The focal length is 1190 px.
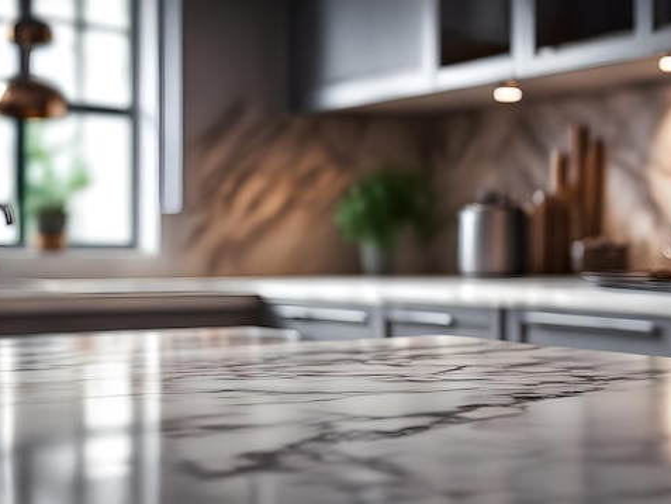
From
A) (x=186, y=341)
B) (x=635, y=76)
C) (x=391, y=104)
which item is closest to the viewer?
(x=186, y=341)

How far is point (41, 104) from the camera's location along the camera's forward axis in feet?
11.0

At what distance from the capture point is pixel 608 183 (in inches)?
148

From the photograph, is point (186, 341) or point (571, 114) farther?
point (571, 114)

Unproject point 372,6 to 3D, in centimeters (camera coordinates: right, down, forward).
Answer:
(12, -79, 382)

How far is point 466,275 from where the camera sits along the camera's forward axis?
11.9 feet

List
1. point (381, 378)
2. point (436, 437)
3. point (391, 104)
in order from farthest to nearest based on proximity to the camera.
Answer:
point (391, 104), point (381, 378), point (436, 437)

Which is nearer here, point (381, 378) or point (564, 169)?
point (381, 378)

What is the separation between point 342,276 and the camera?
432cm

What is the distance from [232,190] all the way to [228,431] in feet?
11.4

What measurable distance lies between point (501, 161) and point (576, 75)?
901 mm

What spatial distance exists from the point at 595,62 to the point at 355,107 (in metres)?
1.15

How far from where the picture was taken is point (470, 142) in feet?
14.1

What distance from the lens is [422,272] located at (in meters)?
4.54

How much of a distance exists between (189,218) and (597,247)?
58.0 inches

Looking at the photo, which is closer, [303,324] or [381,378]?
[381,378]

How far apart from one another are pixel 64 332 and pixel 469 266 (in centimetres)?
121

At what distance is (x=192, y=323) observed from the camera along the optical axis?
11.4 ft

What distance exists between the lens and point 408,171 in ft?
14.8

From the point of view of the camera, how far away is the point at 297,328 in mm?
3453

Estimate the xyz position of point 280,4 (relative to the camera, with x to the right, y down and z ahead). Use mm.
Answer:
(-197, -887, 4292)

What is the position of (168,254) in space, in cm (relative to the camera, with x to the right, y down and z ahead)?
(-58, 1, 414)

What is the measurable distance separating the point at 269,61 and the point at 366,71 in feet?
1.84
